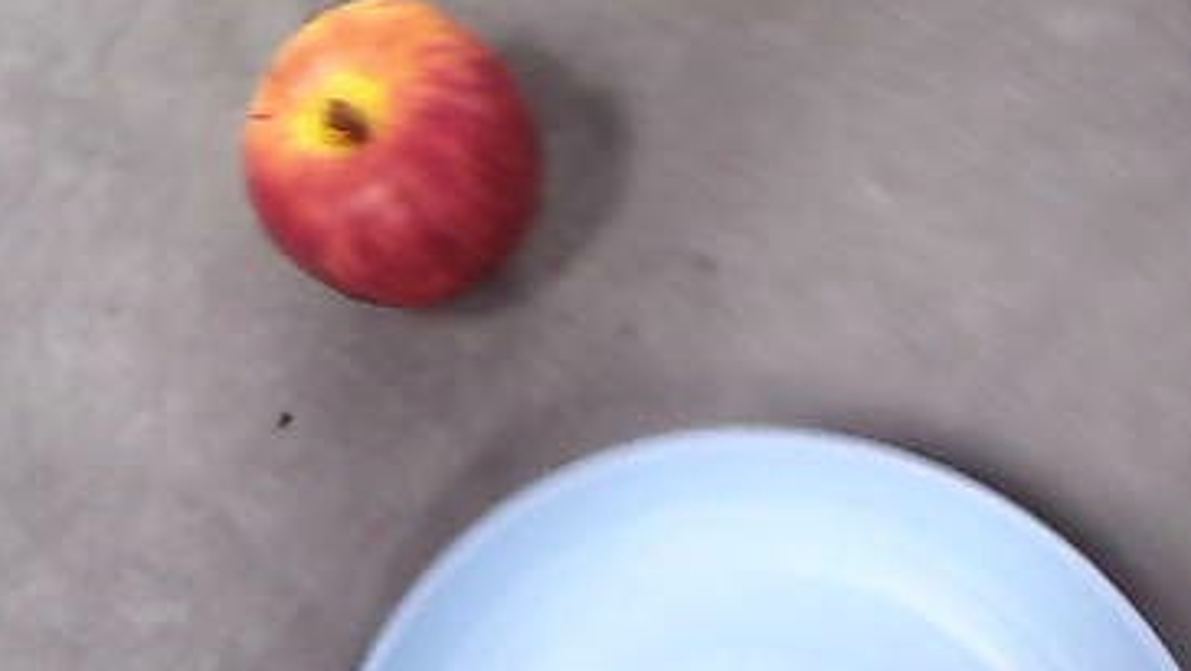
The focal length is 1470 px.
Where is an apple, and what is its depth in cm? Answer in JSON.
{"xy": [394, 148], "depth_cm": 34.5}
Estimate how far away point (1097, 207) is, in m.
0.35
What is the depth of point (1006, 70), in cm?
36.4
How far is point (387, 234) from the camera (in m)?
0.35
